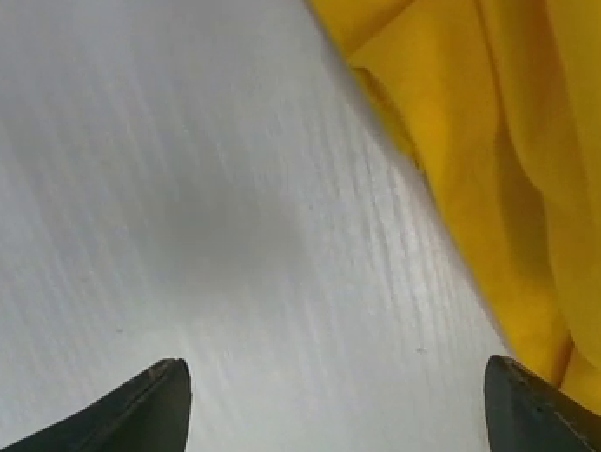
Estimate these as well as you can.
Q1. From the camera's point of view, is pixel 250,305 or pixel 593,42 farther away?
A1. pixel 250,305

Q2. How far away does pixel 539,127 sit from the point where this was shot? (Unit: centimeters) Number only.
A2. 17.6

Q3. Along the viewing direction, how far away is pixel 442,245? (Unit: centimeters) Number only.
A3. 20.5

